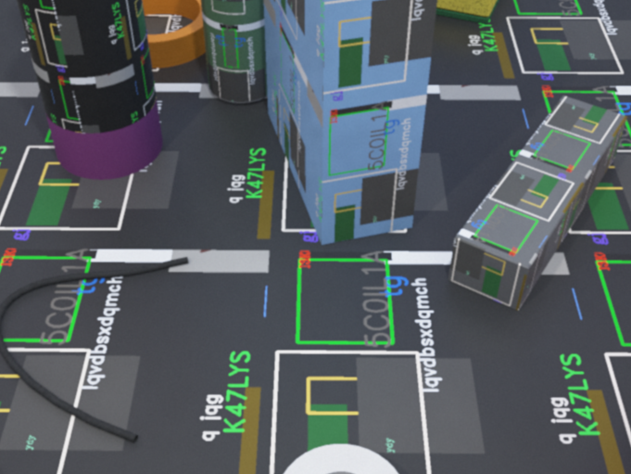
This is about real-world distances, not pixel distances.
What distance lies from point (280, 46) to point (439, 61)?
0.192 metres

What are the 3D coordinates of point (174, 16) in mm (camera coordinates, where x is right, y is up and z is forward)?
(-123, 193, 770)

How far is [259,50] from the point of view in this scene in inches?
25.33

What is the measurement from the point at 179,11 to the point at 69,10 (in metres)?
0.258

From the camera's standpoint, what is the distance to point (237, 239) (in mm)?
566

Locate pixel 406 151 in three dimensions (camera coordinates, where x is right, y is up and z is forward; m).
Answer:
(0.055, 0.051, 0.527)

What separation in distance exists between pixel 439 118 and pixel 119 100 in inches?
9.41

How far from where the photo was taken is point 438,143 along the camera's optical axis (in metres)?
0.640

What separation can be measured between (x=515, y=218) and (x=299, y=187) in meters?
0.150

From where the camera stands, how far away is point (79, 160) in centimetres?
60.0

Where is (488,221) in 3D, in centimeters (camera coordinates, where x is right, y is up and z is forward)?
(10.4, 0.9, 52.5)

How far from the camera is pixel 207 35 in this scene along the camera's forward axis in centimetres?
64.3

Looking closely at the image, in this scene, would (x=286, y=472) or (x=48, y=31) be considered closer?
(x=286, y=472)

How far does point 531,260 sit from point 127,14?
11.24 inches

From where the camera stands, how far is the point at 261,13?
625mm

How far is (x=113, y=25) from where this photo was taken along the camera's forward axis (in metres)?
0.537

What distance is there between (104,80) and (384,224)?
20.1 centimetres

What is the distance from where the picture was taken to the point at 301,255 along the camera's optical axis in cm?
55.6

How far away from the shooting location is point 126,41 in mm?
550
